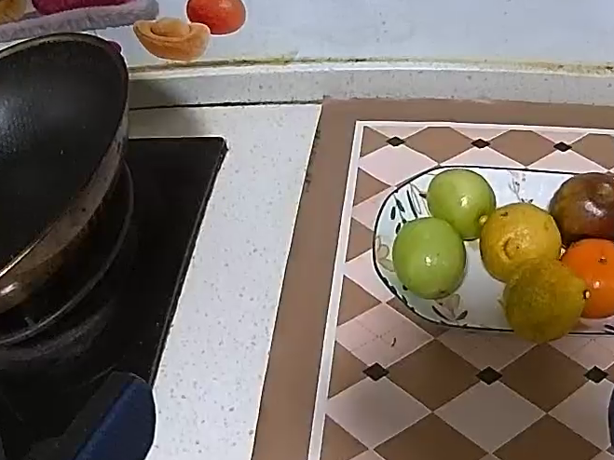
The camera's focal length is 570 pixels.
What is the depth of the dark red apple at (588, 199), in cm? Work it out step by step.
Actual size ≈ 5.1 cm
Opposite edges: (587, 173), (590, 238)
Size in pixels = √((590 − 587)² + (238 − 173)²) = 65 px
Distance from the camera = focal length × actual size / size in pixels = 570 × 5.1 / 65 = 44.7 cm
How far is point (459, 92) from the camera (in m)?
0.582
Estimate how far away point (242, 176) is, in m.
0.542
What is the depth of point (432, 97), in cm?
58.9
